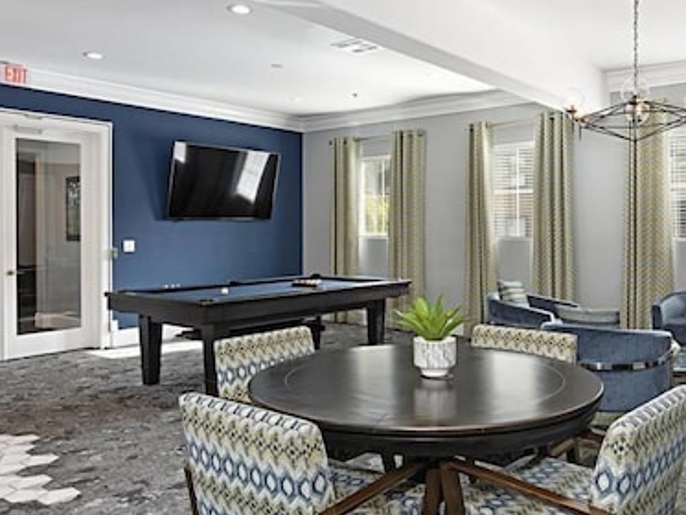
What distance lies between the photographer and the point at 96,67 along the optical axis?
6.90 metres

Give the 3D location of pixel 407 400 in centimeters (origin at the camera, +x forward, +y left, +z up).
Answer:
(234, -23, -50)

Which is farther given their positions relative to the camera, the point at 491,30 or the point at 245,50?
the point at 245,50

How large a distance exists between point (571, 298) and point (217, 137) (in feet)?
16.3

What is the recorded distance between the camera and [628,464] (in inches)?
67.9

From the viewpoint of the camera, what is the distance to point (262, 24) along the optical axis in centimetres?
527

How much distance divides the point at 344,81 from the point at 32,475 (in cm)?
493

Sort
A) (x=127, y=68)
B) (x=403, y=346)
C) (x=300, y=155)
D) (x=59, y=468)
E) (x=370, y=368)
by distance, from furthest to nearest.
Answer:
(x=300, y=155) → (x=127, y=68) → (x=59, y=468) → (x=403, y=346) → (x=370, y=368)

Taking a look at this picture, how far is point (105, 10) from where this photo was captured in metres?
5.02

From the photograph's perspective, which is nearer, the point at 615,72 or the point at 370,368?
the point at 370,368

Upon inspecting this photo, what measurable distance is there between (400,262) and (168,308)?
4020 millimetres

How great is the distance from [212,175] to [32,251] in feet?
7.23

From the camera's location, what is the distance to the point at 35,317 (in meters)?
7.47

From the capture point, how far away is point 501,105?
306 inches

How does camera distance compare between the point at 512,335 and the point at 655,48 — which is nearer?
the point at 512,335

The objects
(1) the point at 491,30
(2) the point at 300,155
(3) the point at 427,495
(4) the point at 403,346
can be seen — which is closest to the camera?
(3) the point at 427,495

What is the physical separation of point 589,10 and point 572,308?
2617mm

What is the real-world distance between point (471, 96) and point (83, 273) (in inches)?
194

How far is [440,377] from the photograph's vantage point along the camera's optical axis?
2.64 m

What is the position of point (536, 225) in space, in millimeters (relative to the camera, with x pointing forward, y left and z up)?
(7340, -2196, 366)

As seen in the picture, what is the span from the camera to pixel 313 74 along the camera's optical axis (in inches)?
275

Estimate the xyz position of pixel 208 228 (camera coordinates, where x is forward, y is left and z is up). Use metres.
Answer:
(8.91, 1.73, 0.38)

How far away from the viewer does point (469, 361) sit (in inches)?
115
